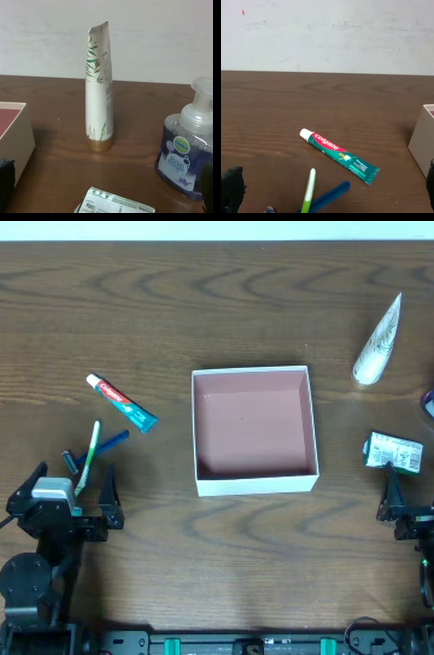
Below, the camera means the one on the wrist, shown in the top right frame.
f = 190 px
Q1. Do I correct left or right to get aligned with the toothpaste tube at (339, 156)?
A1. Right.

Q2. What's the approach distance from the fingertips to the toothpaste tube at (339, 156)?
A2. 16.4 centimeters.

